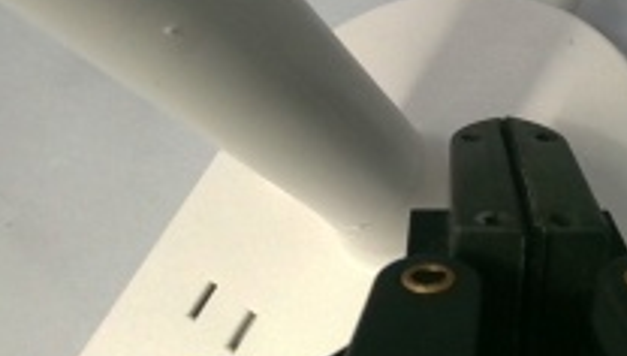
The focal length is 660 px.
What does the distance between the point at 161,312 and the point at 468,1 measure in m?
0.091

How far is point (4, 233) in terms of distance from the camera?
23.2cm

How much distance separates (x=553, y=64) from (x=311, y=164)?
5.6 cm

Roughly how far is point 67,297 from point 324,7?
111 millimetres

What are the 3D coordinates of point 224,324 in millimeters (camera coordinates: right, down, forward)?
(-16, 28, 134)

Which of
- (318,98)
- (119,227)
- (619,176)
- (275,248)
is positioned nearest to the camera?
(318,98)

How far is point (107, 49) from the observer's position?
6.8 centimetres

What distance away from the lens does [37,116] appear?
24.9cm

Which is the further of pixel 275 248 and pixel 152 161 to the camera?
pixel 152 161

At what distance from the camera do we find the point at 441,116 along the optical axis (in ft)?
0.411

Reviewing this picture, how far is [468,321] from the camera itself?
61 mm

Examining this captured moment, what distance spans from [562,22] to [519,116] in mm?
22

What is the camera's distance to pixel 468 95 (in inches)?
4.89

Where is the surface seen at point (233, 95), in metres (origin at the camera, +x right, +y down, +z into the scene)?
(-0.009, -0.009, 0.076)

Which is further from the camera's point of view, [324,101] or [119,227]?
[119,227]

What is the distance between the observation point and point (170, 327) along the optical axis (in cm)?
14.1

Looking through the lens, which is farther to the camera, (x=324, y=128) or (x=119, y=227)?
(x=119, y=227)

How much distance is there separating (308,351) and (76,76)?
0.165 metres

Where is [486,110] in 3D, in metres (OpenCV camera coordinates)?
(0.033, -0.013, 0.121)

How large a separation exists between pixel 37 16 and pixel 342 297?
74 millimetres

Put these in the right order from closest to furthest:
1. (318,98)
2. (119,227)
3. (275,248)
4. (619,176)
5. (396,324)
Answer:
(396,324), (318,98), (619,176), (275,248), (119,227)

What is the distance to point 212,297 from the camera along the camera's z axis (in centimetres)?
13.8

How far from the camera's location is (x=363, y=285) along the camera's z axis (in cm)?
12.0
